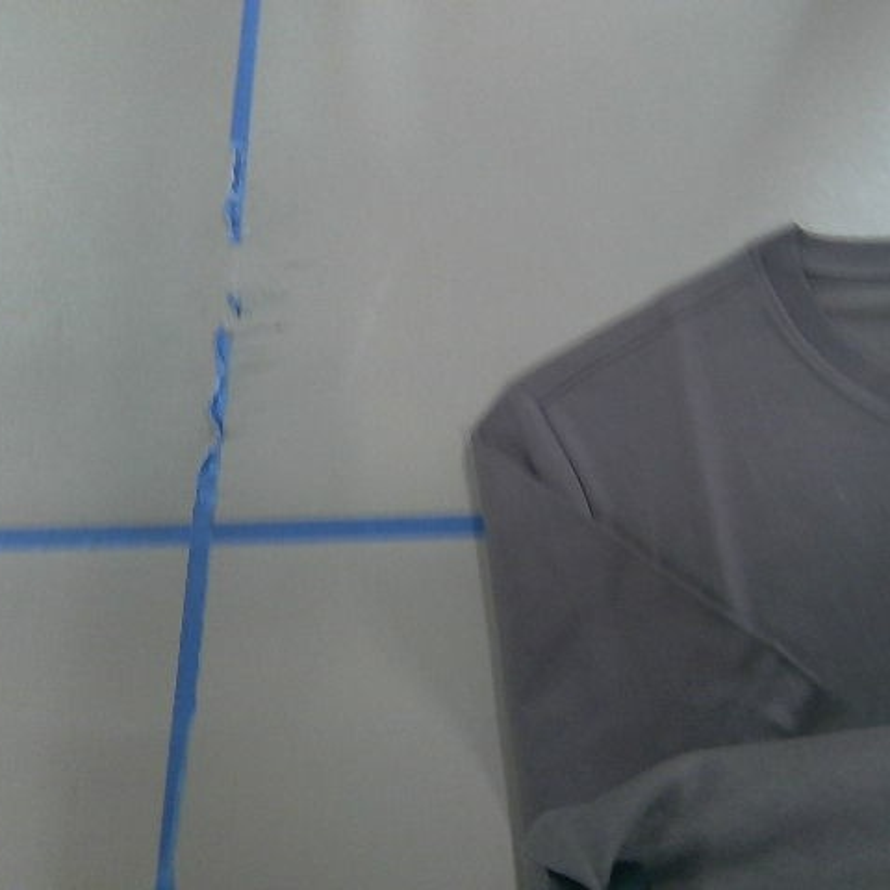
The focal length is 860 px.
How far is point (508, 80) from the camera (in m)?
0.458
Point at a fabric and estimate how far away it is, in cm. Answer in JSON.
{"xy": [814, 499], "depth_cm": 38.4}
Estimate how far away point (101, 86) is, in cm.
46.5
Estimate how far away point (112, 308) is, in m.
0.425
